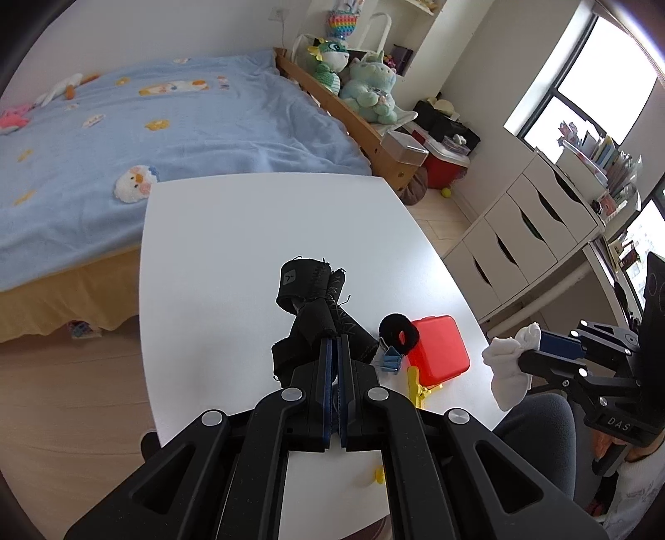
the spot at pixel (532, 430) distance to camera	0.235 m.
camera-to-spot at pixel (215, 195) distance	0.255 m.
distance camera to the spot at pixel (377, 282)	0.263 m.
